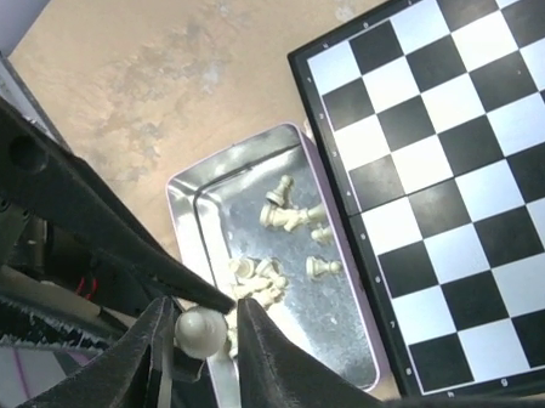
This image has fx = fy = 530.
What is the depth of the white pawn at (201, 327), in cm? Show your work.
Real size: about 1.5 cm
Edges: (201, 307), (201, 360)
Size in the image = 360 - 307 = 53 px
Depth = focal length * real size / size in the image = 530 * 1.5 / 53 = 15.0 cm
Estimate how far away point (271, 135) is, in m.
0.382
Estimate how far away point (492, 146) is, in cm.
33.5
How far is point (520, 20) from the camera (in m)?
0.335
